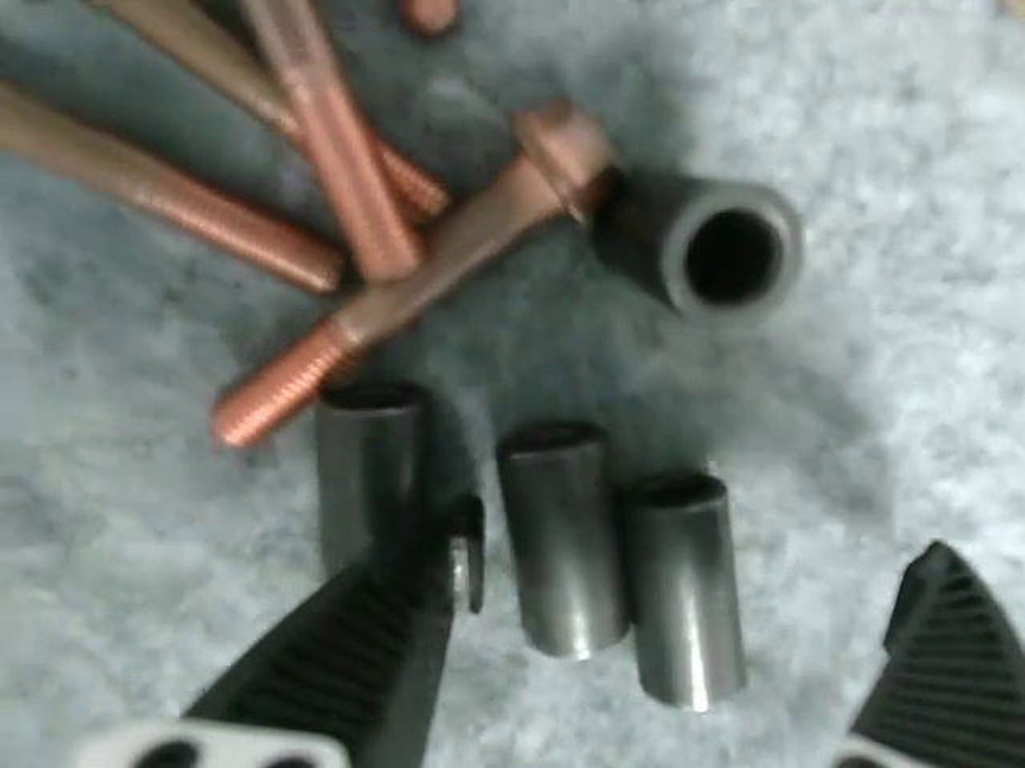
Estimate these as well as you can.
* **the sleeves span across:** 0.7 inches.
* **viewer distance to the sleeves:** 4.4 inches.
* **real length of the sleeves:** 1.5 inches.
